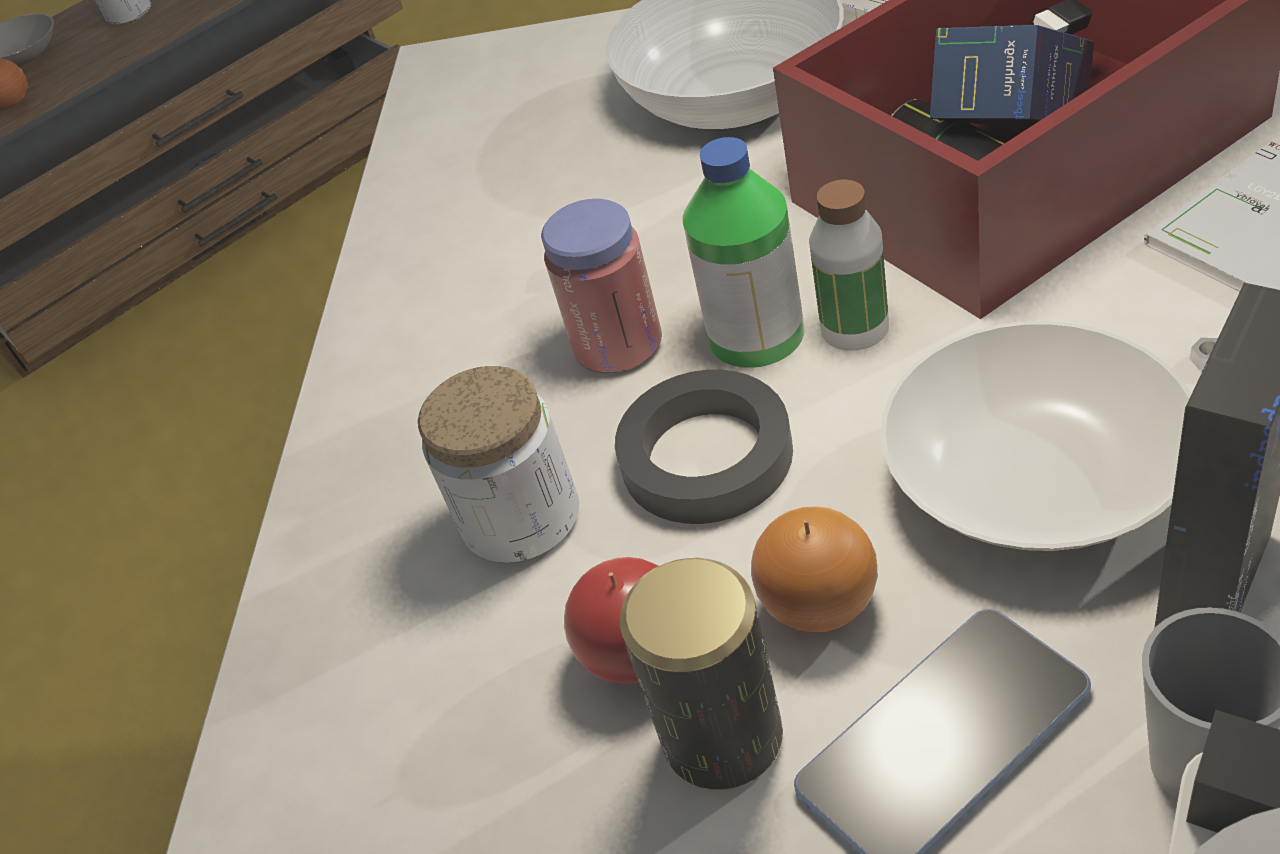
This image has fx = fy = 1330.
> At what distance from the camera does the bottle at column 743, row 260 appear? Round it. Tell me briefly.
Estimated at 85cm.
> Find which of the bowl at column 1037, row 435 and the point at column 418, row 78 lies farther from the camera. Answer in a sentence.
The point at column 418, row 78 is deeper.
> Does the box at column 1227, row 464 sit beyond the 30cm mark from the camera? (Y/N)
Y
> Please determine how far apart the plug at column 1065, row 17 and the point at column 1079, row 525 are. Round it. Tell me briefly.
Close to 42cm.
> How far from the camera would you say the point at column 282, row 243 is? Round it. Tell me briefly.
About 258cm from the camera.
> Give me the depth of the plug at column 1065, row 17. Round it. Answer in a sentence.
Its depth is about 98cm.
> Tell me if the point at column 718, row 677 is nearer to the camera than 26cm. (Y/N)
N
